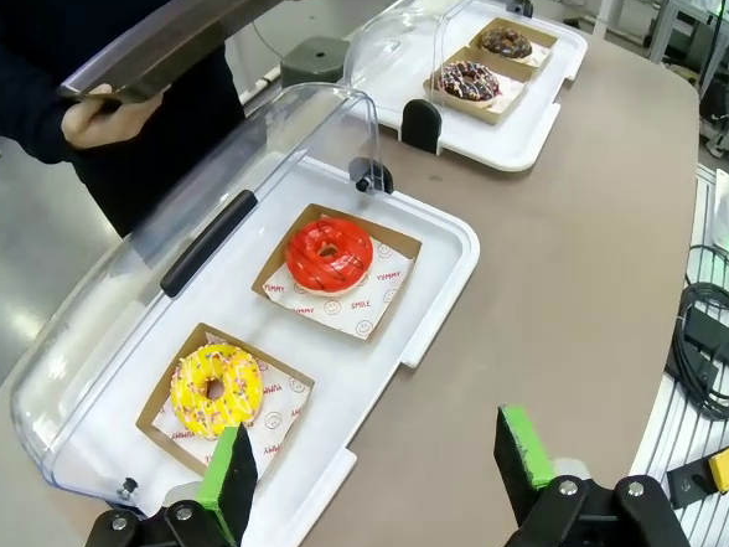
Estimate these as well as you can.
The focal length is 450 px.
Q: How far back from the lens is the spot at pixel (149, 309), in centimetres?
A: Around 28.5 centimetres
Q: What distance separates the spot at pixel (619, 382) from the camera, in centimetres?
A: Around 42.1 centimetres
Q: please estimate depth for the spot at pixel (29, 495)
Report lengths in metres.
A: Around 0.376 metres
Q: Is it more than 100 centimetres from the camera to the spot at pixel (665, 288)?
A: No
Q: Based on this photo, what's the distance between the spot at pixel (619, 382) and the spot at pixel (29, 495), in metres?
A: Around 0.689 metres
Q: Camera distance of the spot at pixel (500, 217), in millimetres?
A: Around 534 millimetres
